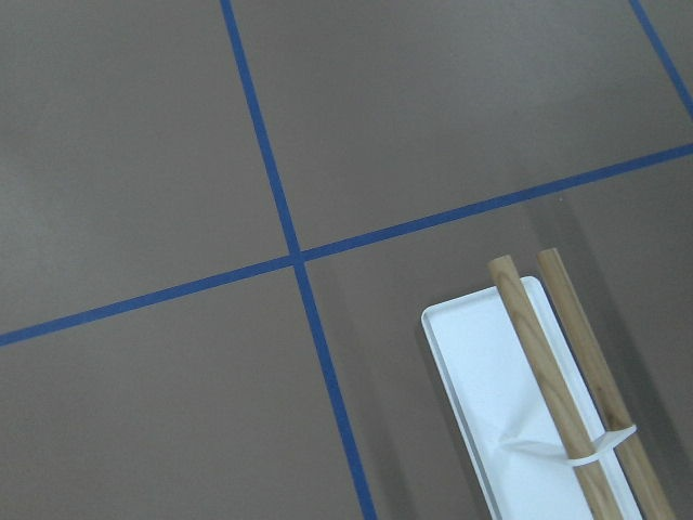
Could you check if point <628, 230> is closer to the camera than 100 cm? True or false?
True.
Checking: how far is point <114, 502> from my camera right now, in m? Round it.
0.39 m.
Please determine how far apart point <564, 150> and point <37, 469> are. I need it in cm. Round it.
53 cm.
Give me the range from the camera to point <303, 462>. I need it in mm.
397 mm.
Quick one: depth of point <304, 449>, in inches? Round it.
16 in.
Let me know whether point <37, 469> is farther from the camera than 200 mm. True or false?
True.
